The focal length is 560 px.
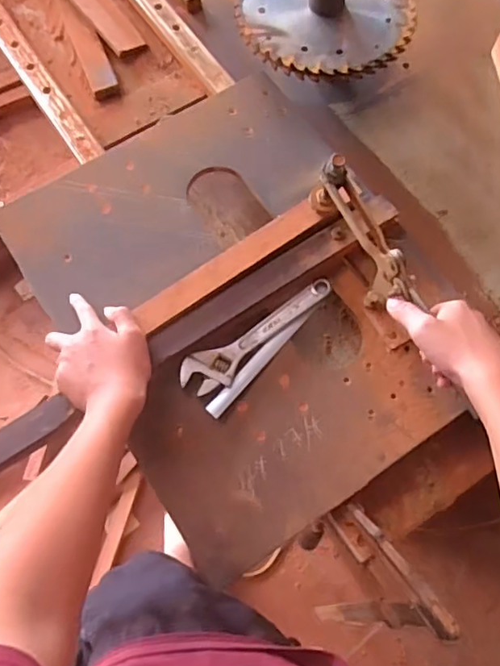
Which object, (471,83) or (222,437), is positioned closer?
(222,437)

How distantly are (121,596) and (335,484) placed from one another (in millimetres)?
280

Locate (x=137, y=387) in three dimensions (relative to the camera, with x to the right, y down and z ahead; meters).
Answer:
(-0.105, 0.051, 0.526)

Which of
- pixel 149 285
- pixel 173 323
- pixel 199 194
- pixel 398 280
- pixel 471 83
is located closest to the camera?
pixel 398 280

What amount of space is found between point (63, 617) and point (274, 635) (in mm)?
297

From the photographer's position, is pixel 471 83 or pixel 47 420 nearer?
pixel 47 420

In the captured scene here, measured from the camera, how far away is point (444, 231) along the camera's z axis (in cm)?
72.9

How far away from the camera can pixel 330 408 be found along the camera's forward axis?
1.930 feet

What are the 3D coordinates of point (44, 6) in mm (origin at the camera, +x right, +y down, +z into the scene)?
(-324, -515, 896)

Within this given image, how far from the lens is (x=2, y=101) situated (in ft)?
5.925

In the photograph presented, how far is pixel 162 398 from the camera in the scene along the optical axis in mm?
579

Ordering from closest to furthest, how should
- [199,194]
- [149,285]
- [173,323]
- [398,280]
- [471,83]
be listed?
1. [398,280]
2. [173,323]
3. [149,285]
4. [199,194]
5. [471,83]

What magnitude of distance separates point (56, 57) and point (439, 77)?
0.568 m

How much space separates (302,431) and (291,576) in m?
0.850

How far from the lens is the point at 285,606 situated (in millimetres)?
1276

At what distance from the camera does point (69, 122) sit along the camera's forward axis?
2.487 feet

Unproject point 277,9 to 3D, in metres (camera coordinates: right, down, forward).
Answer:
(0.038, -0.444, 0.779)

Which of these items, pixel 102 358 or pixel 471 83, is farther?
pixel 471 83

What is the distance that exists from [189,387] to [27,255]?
0.252 meters

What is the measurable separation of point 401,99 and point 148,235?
1.407ft

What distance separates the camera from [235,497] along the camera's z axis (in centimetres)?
55.0

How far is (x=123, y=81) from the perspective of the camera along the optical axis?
32.68 inches

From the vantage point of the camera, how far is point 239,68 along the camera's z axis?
853 millimetres
